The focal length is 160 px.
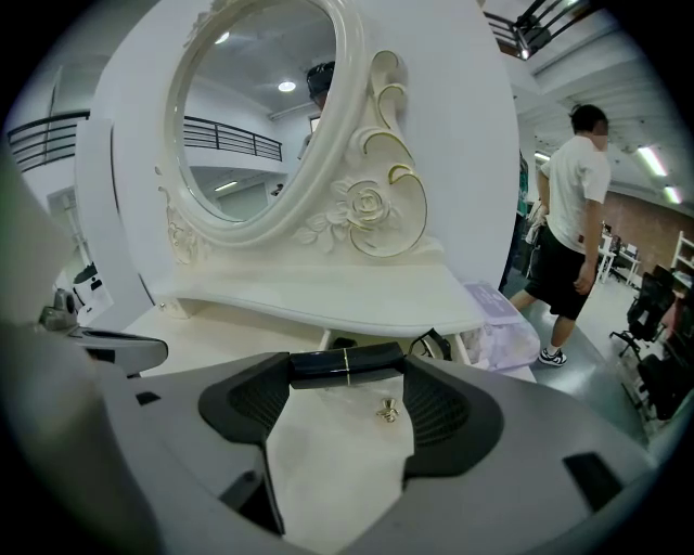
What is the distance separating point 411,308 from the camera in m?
0.160

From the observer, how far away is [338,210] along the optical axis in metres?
0.235

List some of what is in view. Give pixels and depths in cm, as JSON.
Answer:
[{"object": "black tube", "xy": [325, 365], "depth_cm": 8.7}]

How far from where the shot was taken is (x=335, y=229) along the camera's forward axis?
0.249 m

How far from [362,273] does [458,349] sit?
15.8 cm

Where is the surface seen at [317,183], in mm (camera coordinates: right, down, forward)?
(-40, -131, 212)

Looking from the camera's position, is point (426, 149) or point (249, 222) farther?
point (249, 222)

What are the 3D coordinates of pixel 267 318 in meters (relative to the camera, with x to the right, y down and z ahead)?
(-0.160, 0.087, 0.311)

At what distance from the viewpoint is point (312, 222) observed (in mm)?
253

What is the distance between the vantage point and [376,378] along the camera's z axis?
3.45 inches

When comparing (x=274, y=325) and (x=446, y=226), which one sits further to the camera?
(x=274, y=325)

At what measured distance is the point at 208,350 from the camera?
228mm

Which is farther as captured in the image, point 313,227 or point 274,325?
point 274,325

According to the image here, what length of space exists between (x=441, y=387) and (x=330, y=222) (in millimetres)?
240

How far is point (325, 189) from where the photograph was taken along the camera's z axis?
222 millimetres

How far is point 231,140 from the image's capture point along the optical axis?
311.6 centimetres

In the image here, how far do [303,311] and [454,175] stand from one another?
0.286 metres

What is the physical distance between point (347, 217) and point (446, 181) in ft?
0.530
